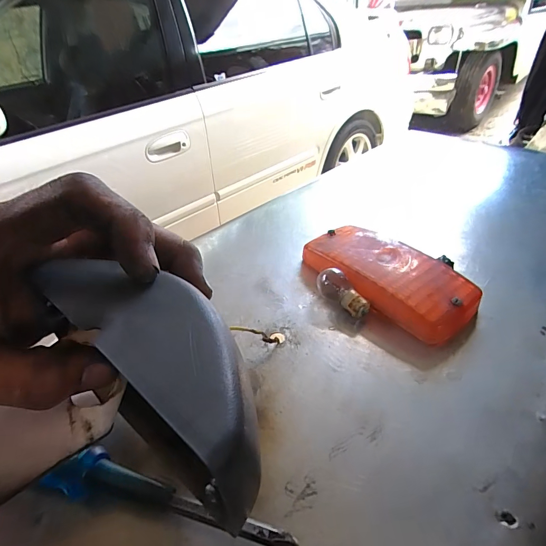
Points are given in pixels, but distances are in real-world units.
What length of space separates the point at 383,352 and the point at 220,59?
2.022 metres

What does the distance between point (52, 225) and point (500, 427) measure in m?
0.238

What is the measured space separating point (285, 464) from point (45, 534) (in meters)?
0.112

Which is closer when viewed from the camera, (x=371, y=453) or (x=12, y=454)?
(x=12, y=454)

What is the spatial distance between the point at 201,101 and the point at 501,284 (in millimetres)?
1433

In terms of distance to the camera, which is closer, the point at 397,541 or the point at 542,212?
the point at 397,541

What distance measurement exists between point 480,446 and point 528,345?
0.089 metres

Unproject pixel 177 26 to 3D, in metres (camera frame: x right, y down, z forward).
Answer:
(-0.421, -1.085, 1.525)

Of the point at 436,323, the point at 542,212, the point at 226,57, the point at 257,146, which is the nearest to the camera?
the point at 436,323

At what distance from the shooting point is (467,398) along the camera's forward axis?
0.658 ft

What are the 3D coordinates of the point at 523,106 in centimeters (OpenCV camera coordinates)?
(89.0, -59.0, 123.1)

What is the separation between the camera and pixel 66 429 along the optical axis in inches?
5.91

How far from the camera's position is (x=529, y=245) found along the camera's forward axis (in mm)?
312

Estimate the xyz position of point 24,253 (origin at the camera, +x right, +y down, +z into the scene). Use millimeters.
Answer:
(-102, -8, 143)

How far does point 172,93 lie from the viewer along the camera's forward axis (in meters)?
1.284

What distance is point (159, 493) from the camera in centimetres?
15.0

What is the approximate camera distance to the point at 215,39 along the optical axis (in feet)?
7.242

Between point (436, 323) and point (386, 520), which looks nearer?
point (386, 520)

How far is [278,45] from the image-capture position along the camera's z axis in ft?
6.538

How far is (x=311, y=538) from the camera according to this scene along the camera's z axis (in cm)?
15.0

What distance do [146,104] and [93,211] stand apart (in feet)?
4.234

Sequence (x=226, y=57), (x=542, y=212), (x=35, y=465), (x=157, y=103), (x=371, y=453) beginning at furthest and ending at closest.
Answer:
1. (x=226, y=57)
2. (x=157, y=103)
3. (x=542, y=212)
4. (x=371, y=453)
5. (x=35, y=465)

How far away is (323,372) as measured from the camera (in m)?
0.216
